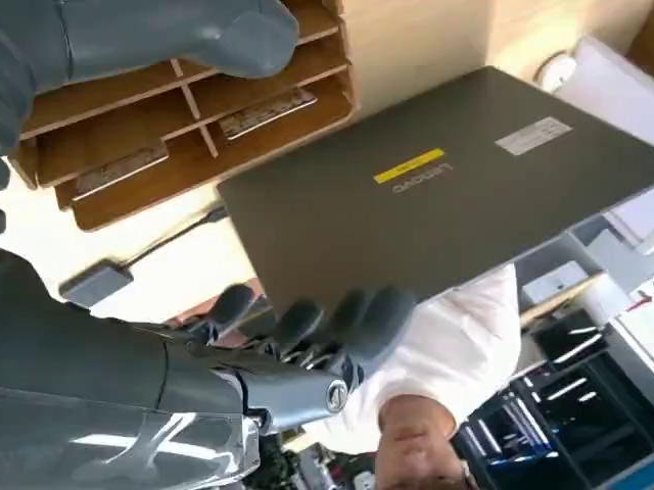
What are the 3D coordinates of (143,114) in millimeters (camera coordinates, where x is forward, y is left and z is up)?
(262, 111, 79)

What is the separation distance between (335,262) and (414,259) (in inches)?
2.48

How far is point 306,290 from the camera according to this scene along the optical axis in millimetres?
352

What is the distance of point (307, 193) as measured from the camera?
1.421 feet

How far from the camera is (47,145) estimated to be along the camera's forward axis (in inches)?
9.93

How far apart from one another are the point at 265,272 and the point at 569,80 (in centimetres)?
51.3

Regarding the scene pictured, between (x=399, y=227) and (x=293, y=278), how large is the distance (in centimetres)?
9.9

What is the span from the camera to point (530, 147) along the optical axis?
1.358ft

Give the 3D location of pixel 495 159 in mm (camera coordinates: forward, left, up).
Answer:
(412, -153, 78)

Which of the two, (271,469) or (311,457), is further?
(311,457)

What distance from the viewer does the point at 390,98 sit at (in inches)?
19.41

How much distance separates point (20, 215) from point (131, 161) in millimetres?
224

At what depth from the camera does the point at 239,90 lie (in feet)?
0.870

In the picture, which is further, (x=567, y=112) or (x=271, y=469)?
(x=271, y=469)

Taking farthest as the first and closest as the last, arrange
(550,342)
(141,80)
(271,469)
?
(550,342), (271,469), (141,80)

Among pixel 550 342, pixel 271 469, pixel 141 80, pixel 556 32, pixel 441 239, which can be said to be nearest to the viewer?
pixel 141 80

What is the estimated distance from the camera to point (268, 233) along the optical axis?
1.327 feet

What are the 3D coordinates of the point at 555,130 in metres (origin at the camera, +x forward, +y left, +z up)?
(0.423, -0.214, 0.108)

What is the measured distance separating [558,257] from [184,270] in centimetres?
260.3

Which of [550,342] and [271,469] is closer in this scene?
[271,469]

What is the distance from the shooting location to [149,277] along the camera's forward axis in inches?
21.71

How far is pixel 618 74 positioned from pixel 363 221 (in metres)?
0.402

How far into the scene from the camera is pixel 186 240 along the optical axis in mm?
524
